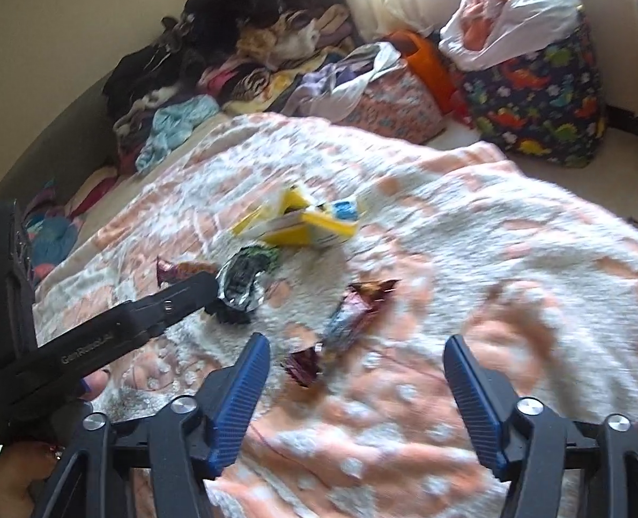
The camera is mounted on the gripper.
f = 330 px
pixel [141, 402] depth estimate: 21 centimeters
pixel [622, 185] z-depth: 68 centimeters
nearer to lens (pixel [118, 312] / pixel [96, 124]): Pixel [118, 312]
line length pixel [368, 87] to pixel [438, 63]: 46 centimeters
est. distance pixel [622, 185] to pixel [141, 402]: 123 centimeters
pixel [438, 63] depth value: 128 centimeters
